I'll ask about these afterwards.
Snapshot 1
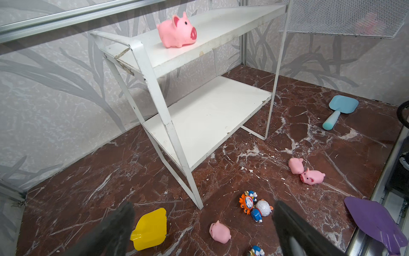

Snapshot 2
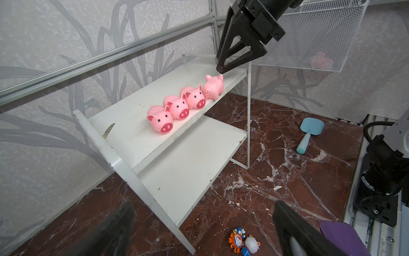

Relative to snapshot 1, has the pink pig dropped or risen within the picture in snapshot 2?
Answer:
dropped
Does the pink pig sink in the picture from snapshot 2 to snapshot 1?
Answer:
no
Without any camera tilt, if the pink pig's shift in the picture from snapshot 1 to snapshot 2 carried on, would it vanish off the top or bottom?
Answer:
bottom
